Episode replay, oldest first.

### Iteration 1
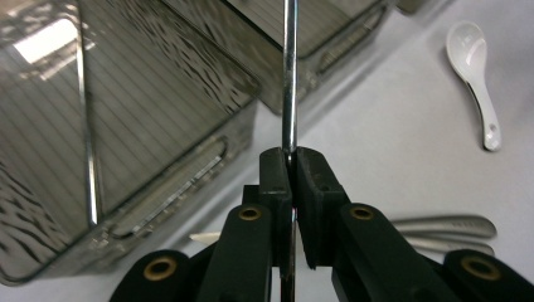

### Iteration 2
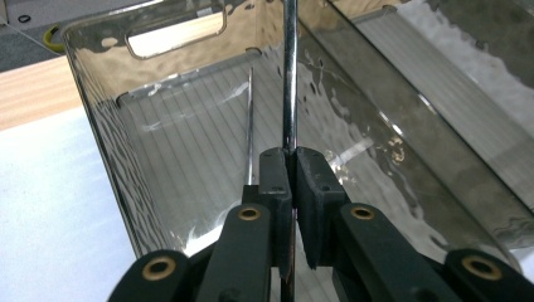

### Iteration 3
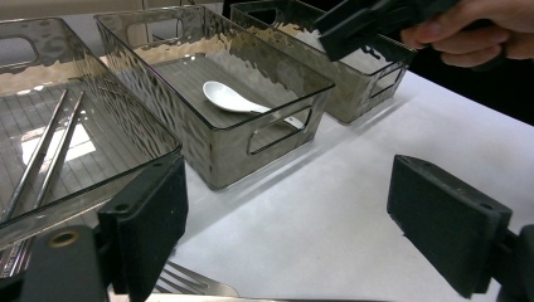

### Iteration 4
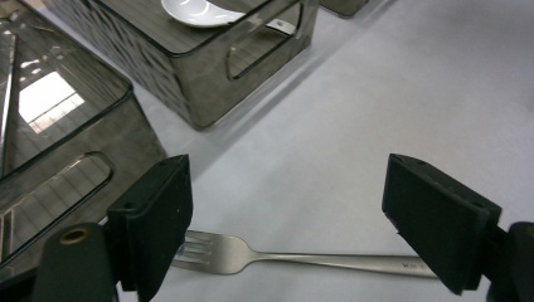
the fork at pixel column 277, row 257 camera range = 170 mm
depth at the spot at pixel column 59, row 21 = 283 mm
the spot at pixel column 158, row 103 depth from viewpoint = 231 mm
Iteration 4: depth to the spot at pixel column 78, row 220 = 161 mm
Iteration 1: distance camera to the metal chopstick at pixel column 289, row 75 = 86 mm
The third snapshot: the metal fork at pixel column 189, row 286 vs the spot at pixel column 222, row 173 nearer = the metal fork at pixel column 189, row 286
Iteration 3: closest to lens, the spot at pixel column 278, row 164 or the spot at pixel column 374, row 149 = the spot at pixel column 278, row 164
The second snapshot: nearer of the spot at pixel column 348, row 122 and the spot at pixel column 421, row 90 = the spot at pixel column 348, row 122
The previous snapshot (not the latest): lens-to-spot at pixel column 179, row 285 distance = 193 mm
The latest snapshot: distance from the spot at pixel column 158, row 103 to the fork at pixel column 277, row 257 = 157 mm
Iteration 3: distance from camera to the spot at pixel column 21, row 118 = 286 mm
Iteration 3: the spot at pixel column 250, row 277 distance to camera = 206 mm
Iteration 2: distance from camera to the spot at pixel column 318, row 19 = 235 mm
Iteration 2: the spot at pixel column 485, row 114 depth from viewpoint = 267 mm
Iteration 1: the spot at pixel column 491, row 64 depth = 292 mm
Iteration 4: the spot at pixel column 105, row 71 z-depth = 153 mm
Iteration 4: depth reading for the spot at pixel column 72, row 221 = 157 mm
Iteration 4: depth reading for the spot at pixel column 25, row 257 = 144 mm
